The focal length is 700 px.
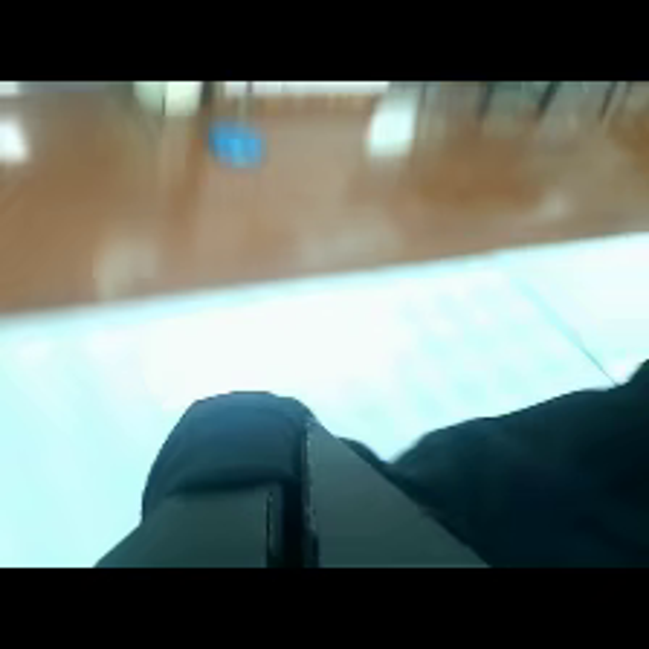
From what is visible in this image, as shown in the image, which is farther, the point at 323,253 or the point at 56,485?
the point at 323,253

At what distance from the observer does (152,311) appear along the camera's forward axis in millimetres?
812

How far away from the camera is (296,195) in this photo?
3.489 ft

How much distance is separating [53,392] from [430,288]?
0.535 m

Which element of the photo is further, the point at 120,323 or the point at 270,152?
the point at 270,152

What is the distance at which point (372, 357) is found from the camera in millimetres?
853

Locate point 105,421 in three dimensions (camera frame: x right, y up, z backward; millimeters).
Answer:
(-194, -85, -686)

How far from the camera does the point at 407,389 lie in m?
0.829

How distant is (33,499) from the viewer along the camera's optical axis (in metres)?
0.609

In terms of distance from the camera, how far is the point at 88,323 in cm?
77.2

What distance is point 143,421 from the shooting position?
27.59 inches

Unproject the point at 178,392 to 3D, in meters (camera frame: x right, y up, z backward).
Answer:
(-0.131, -0.060, -0.734)

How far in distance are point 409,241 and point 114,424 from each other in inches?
22.10

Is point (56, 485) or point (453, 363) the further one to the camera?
point (453, 363)

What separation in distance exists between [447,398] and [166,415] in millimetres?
337

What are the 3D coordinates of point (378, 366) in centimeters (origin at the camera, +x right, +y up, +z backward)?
(9.2, -3.7, -84.5)

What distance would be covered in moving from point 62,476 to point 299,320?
1.156 feet

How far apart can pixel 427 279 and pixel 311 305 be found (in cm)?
20.2

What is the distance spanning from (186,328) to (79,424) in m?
0.183

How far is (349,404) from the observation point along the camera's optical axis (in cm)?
78.8

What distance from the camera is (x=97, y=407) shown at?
69.4 cm
